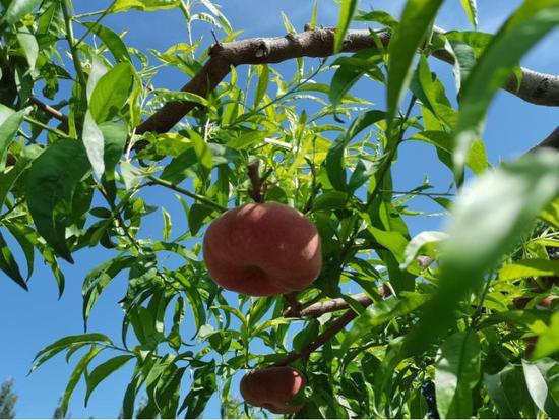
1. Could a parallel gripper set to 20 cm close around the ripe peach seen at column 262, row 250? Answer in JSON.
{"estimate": true}
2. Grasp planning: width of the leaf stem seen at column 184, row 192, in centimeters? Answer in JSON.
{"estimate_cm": 0.3}
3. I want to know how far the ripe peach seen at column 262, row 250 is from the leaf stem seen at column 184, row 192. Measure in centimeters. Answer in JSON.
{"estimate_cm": 7.0}
